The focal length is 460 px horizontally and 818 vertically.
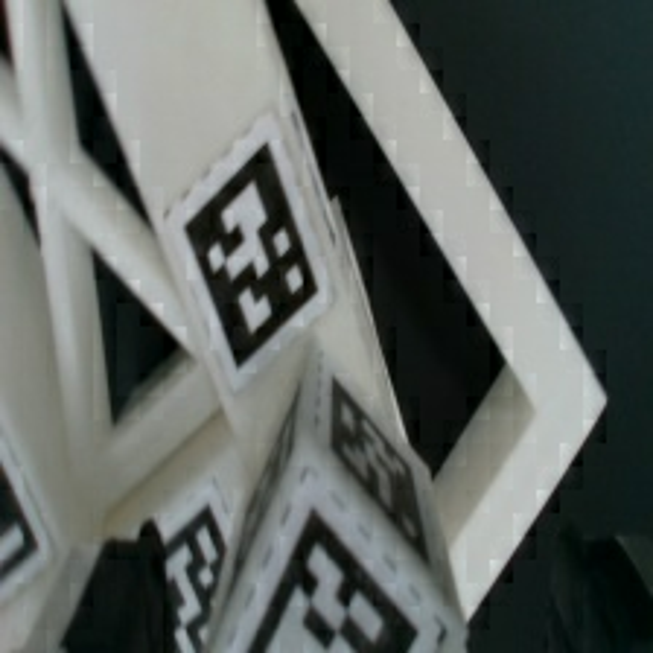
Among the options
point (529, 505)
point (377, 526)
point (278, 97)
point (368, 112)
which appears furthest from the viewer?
point (529, 505)

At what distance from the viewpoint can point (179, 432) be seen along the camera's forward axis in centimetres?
11.0

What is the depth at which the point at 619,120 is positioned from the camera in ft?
0.626

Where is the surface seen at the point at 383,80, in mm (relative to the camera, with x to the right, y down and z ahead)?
(18, -46, 156)

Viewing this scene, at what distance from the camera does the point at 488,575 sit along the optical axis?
19.0 cm

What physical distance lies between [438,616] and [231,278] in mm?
55

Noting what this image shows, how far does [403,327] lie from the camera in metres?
0.203

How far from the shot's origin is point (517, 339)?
0.572ft

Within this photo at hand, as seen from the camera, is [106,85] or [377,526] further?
[106,85]

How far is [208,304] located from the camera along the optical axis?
98 mm

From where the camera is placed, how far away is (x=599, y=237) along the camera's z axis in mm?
199

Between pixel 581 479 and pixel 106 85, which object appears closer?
pixel 106 85

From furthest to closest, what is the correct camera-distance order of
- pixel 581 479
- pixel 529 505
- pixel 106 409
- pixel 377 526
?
1. pixel 581 479
2. pixel 529 505
3. pixel 106 409
4. pixel 377 526

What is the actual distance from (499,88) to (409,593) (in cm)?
15.0

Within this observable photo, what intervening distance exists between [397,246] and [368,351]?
10.0 centimetres

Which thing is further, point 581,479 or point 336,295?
point 581,479

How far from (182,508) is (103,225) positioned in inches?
1.56

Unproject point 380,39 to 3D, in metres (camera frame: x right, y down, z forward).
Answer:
(0.016, -0.053, 0.154)

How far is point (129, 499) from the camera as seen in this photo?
11.2 centimetres

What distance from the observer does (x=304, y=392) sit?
8.1cm

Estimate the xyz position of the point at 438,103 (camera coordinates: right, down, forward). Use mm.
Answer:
(37, -42, 158)

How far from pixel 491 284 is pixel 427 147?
3.8cm

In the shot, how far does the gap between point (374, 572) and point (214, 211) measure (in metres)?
0.053
